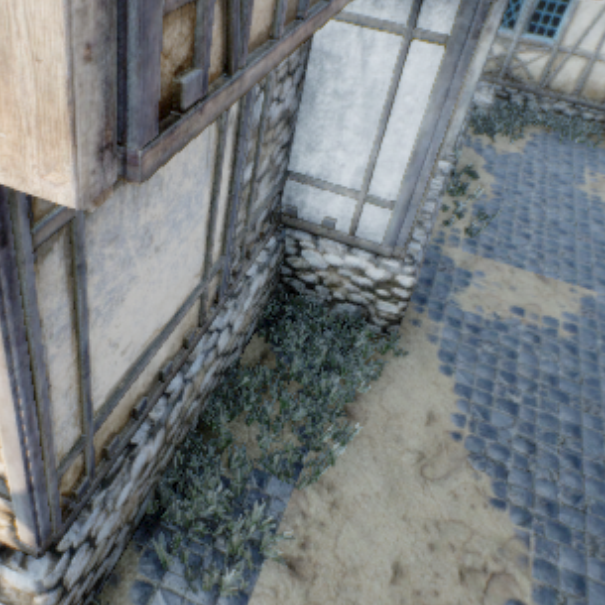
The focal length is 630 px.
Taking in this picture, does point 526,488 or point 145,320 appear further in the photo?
point 526,488

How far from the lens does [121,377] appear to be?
447 centimetres

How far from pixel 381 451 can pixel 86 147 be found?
540cm

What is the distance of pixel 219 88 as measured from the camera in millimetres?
2718

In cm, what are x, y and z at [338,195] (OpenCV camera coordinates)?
(37, -124, 756)

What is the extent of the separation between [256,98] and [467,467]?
426 centimetres

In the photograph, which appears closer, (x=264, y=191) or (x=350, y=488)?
(x=350, y=488)

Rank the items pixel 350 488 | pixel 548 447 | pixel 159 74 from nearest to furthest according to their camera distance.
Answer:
pixel 159 74, pixel 350 488, pixel 548 447

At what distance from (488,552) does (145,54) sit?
5.56 m

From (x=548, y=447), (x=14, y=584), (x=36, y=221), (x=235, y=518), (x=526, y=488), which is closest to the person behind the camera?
(x=36, y=221)

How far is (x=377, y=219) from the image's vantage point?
299 inches

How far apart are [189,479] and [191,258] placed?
213 cm

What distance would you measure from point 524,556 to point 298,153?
4.77 meters

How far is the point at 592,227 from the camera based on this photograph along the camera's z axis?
11.6 m

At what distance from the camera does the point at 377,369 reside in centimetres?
744

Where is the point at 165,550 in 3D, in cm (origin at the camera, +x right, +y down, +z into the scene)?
(-119, 212, 524)

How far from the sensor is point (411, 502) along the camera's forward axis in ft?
20.7

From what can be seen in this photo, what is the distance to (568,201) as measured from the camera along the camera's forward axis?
12.2 metres

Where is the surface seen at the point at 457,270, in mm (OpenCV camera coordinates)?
(2219, -447, 9731)

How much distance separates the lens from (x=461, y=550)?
600 cm

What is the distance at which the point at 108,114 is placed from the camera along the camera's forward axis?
2040 mm

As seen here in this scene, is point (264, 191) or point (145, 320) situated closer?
point (145, 320)

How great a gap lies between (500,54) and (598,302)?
7.73 meters
